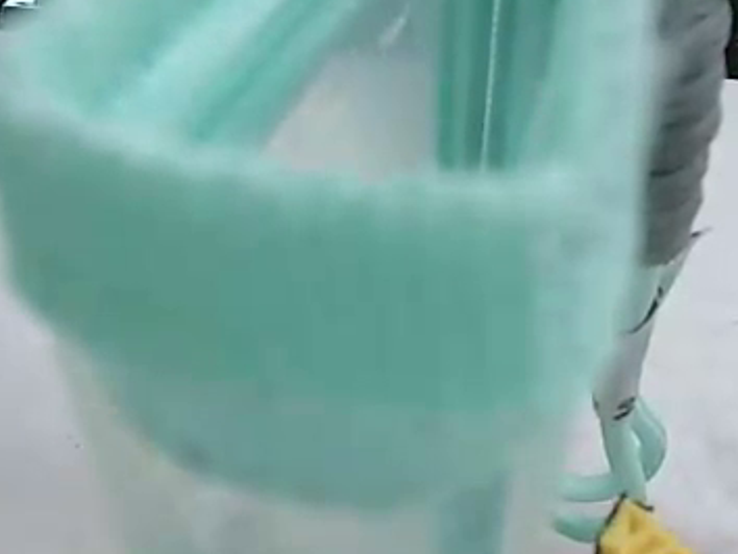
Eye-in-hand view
Between the spot at <703, 257> and the spot at <13, 467>, the nearer to the camera turns out to be the spot at <13, 467>.
Relative to the camera, the spot at <9, 442> sits at a depth of 27 cm.
By my estimate, the spot at <732, 278> is 39 cm from the camera.
